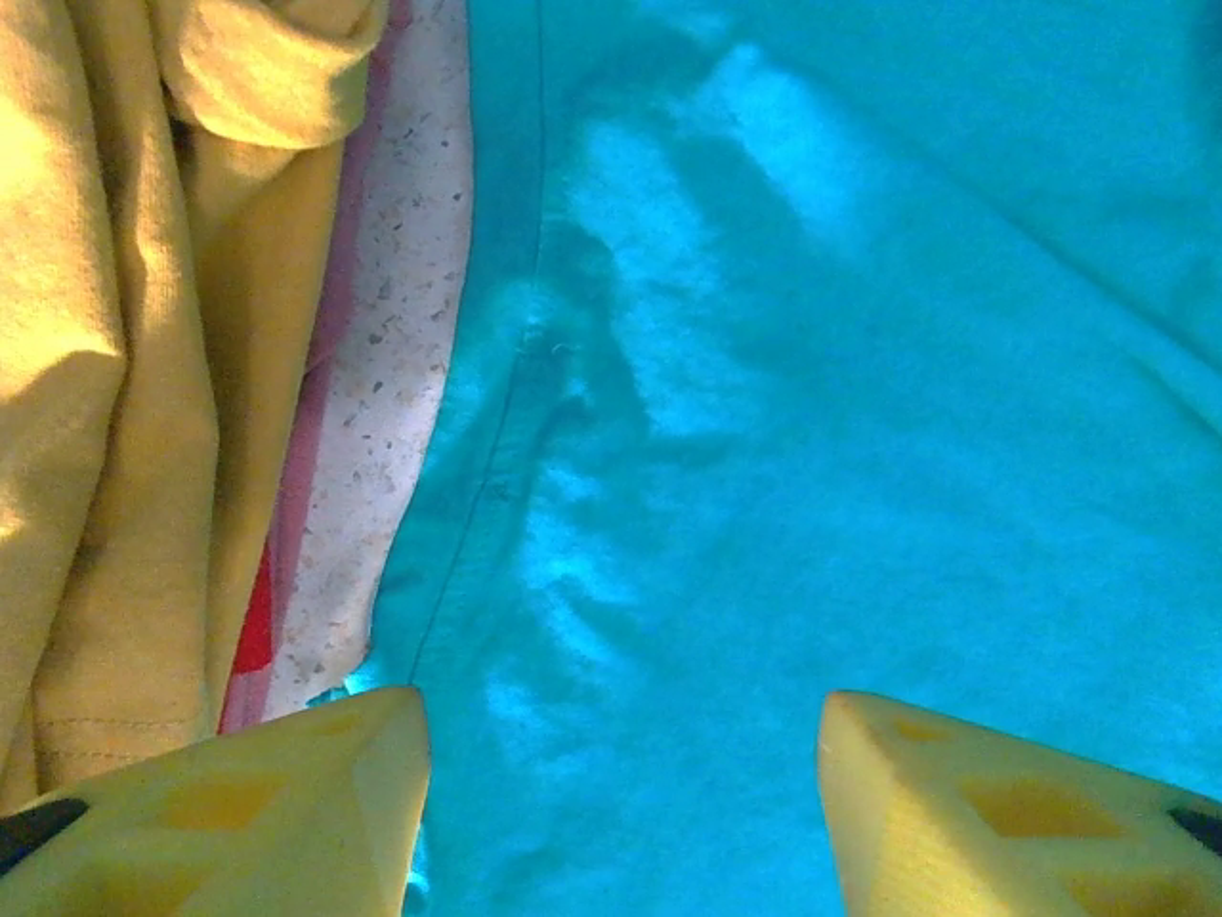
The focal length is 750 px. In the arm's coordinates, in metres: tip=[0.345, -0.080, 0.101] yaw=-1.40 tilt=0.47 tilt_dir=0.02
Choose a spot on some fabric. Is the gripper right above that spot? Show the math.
Fabric: pixel (176, 128)
Going straight down, the gripper lands at: (594, 595)
Offset right in the picture: about -0.071 m
Offset up in the picture: about 0.087 m
Picture right, in the arm's axes = (cos(yaw), sin(yaw)) = (cos(-1.40), sin(-1.40)) = (0.170, -0.985)
Picture up, in the arm's axes = (-sin(yaw), cos(yaw)) = (0.985, 0.170)
Move = offset right * picture right + offset up * picture up = -0.071 * (0.170, -0.985) + 0.087 * (0.985, 0.170) = (0.074, 0.085) m
Goal = tip + move = (0.345, -0.080) + (0.074, 0.085) = (0.419, 0.005) m
Distance to move = sqrt(0.074^2 + 0.085^2) = 0.113 m
Lined up (within 0.02 m)? 0.113 >= 0.02, so no
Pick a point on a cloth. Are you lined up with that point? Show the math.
Cloth: pixel (270, 602)
Going straight down, the gripper lands at: (594, 595)
Offset right in the picture: about -0.073 m
Offset up in the picture: about 0.001 m
Picture right, in the arm's axes = (cos(yaw), sin(yaw)) = (cos(-1.40), sin(-1.40)) = (0.170, -0.985)
Picture up, in the arm's axes = (-sin(yaw), cos(yaw)) = (0.985, 0.170)
Move = offset right * picture right + offset up * picture up = -0.073 * (0.170, -0.985) + 0.001 * (0.985, 0.170) = (-0.011, 0.072) m
Goal = tip + move = (0.345, -0.080) + (-0.011, 0.072) = (0.334, -0.008) m
Distance to move = sqrt((-0.011)^2 + 0.072^2) = 0.073 m
Lined up (within 0.02 m)? 0.073 >= 0.02, so no
